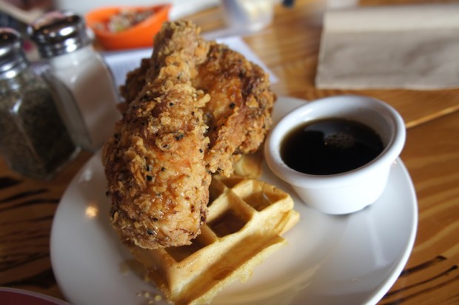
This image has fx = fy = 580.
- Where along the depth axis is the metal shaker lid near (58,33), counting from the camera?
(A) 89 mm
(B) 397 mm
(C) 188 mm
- (B)
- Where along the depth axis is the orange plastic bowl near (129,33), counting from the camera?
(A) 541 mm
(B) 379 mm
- (A)
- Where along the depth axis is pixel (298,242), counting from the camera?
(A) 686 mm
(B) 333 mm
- (B)
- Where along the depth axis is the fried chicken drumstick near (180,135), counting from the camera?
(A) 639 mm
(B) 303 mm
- (B)
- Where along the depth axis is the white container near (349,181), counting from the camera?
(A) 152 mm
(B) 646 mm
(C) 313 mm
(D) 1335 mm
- (C)
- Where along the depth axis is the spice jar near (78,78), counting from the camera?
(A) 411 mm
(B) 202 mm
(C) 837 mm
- (A)
